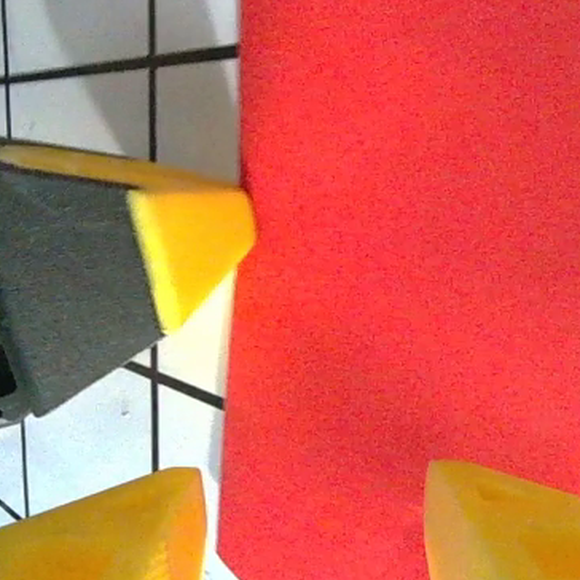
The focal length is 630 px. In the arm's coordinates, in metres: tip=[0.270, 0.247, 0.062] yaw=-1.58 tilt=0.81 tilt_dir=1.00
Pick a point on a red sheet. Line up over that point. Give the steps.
Red sheet: pixel (445, 31)
Going straight down, the gripper lands at: (477, 412)
Error right in the picture ≈ -0.005 m
Error up in the picture ≈ 0.079 m
Picture right, in the arm's axes = (cos(yaw), sin(yaw)) = (cos(-1.58), sin(-1.58)) = (-0.009, -1.000)
Picture up, in the arm's axes = (-sin(yaw), cos(yaw)) = (1.000, -0.009)
Move = error right · picture right + error up · picture up = -0.005 · (-0.009, -1.000) + 0.079 · (1.000, -0.009) = (0.079, 0.004) m
Target = tip + move = (0.270, 0.247) + (0.079, 0.004) = (0.349, 0.251) m
Distance to move = √(0.079² + 0.004²) = 0.079 m
Lined up already (within 0.02 m)? 0.079 ≥ 0.02, so no
